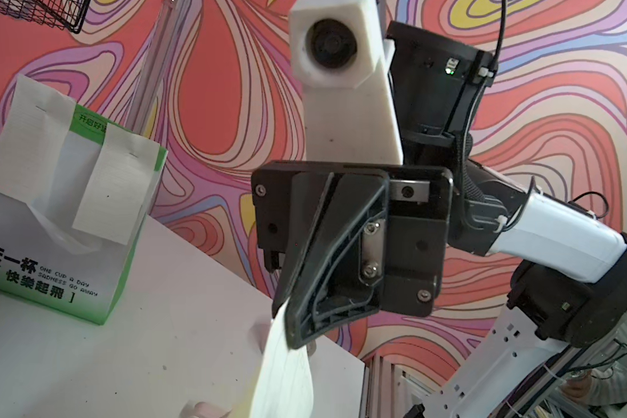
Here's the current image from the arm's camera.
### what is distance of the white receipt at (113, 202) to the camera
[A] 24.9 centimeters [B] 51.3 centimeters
B

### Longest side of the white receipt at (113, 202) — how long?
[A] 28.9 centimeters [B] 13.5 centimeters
B

